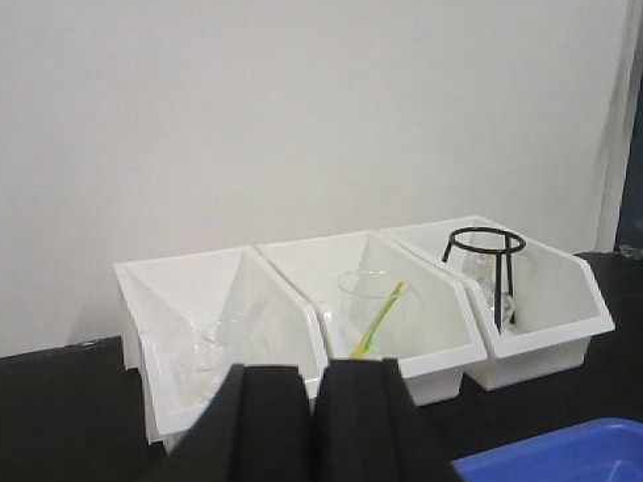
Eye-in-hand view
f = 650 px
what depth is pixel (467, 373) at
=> About 0.691 m.
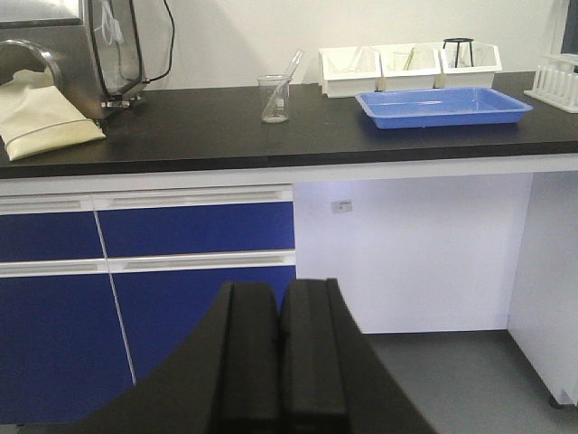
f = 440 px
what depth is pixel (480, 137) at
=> About 0.837 m.
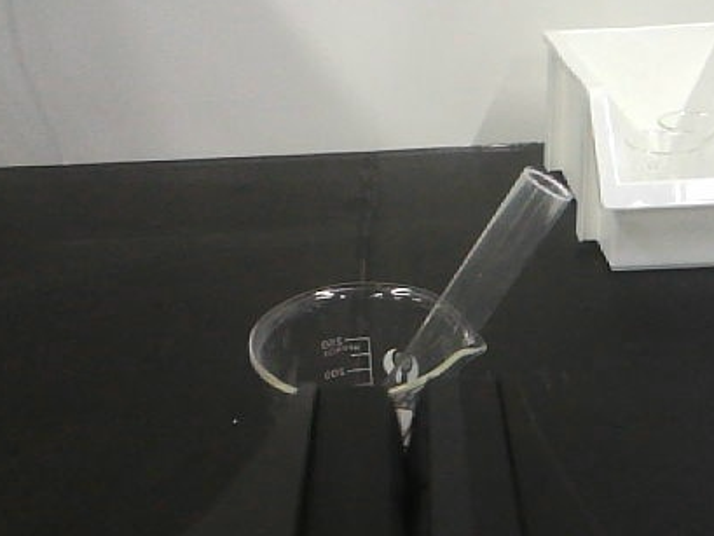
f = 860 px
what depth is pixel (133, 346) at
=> About 0.508 m.
